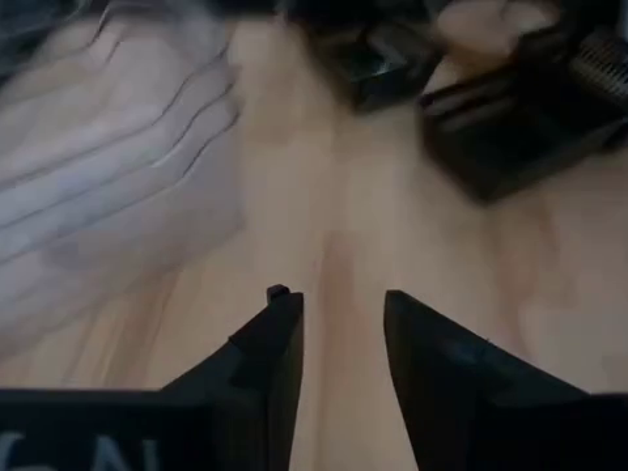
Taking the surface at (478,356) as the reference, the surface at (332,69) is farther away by 39.1 centimeters.
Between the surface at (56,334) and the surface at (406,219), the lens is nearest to the surface at (56,334).
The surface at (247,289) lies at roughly 31.5 centimeters from the camera.
